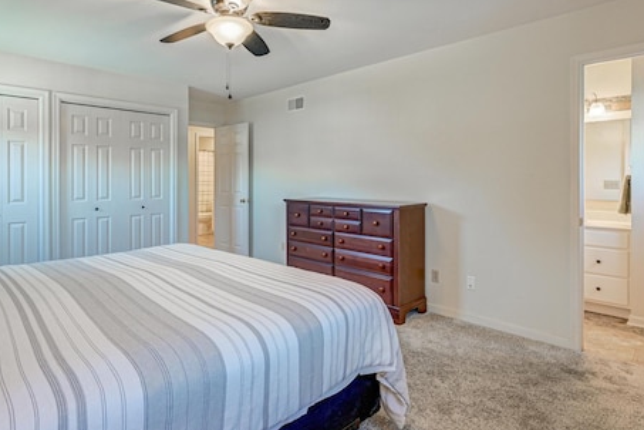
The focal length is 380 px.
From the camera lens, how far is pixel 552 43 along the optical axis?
2948 mm

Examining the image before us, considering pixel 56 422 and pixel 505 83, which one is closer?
pixel 56 422

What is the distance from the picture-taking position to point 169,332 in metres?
1.25

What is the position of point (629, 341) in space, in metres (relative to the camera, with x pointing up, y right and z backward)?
(-0.98, 2.39, -3.15)

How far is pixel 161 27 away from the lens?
2.94 metres

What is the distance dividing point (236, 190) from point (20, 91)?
9.12ft

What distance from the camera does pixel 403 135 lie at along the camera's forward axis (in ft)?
12.5

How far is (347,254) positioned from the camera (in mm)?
3669

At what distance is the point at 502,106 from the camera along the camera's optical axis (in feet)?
10.5

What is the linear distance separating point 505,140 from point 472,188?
470mm

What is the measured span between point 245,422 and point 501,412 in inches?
60.5

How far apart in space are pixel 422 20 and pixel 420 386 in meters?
2.58

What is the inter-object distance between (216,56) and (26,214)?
8.05 feet

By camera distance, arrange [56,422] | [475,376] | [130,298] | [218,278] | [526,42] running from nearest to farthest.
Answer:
[56,422] < [130,298] < [218,278] < [475,376] < [526,42]

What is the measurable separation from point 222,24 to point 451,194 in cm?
241

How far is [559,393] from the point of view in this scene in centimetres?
229

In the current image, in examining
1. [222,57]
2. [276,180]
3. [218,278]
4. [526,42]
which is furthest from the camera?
[276,180]

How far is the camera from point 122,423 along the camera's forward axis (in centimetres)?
91

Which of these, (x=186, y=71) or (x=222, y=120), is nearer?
(x=186, y=71)

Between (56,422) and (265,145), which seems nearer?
(56,422)

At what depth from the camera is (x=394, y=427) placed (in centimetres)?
194

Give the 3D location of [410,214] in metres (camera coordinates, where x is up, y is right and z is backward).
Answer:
(0.01, 0.77, -3.42)

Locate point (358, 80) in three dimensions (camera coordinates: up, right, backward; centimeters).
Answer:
(147, 39, -412)
